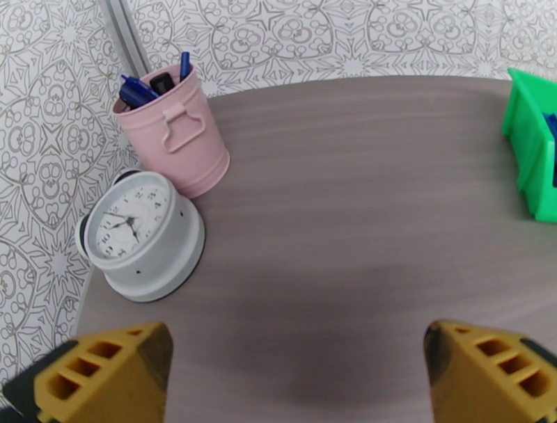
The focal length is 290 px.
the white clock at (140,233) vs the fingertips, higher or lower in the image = higher
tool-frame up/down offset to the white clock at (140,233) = 3.5 centimeters down
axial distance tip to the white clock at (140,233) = 11.9 centimeters
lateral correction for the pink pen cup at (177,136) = left
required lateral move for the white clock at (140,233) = left
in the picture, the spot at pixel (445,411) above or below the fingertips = below
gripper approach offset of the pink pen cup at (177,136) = 18.3 centimeters
